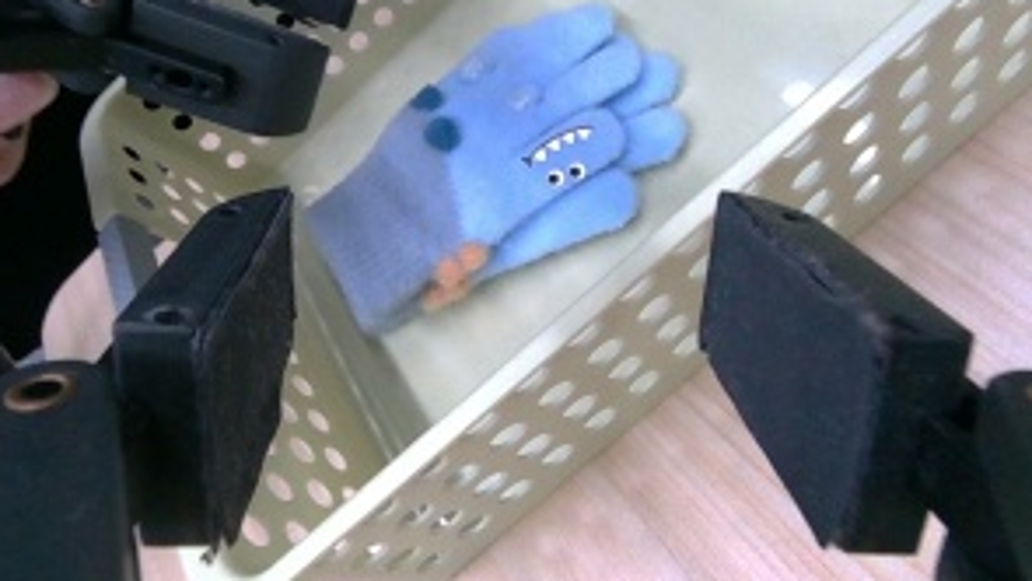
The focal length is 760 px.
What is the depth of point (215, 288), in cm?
7.9
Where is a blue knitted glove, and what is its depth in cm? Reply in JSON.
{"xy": [505, 131], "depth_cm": 25.8}
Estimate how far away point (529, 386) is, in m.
0.164
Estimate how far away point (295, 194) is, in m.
0.336
